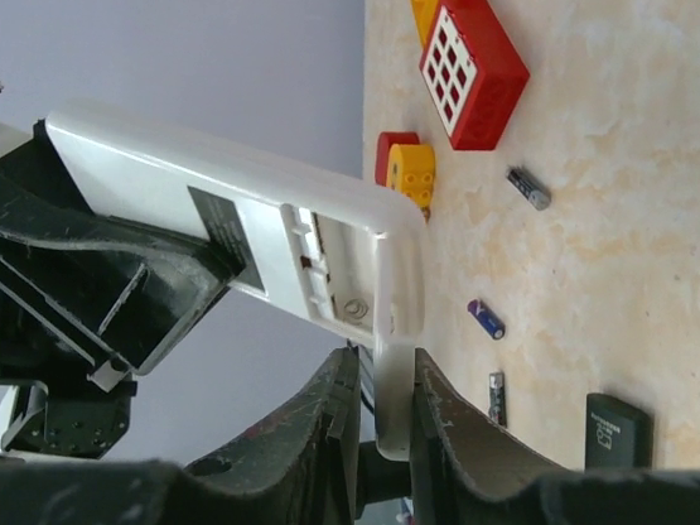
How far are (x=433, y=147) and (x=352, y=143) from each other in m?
0.29

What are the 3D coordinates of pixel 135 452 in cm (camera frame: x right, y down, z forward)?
(-31.4, 28.0, 81.7)

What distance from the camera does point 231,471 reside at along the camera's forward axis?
68 millimetres

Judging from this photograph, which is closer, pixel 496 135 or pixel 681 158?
pixel 681 158

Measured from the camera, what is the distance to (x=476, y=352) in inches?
17.16

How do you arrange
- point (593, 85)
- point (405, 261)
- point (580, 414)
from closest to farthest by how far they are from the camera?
point (405, 261) → point (593, 85) → point (580, 414)

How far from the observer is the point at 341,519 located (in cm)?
10.9

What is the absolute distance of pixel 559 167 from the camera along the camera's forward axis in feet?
1.03

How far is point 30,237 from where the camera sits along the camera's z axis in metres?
0.20

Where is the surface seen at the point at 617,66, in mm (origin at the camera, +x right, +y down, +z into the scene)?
(133, -98, 263)

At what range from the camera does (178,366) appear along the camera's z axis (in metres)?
0.80

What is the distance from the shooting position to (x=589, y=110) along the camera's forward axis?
0.28 metres

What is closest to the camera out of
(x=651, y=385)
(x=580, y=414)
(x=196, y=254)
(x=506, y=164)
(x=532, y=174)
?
(x=196, y=254)

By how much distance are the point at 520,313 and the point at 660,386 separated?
0.13 m

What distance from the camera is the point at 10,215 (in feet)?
0.68

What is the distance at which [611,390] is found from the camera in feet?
0.92

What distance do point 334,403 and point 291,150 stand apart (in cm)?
68.3

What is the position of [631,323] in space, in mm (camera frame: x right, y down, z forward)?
(142, 31, 263)

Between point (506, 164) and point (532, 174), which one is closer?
point (532, 174)

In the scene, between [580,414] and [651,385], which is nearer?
[651,385]

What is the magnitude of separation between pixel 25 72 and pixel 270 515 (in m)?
0.75

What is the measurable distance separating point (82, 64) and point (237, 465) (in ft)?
2.35

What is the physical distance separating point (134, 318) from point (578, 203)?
0.23 metres
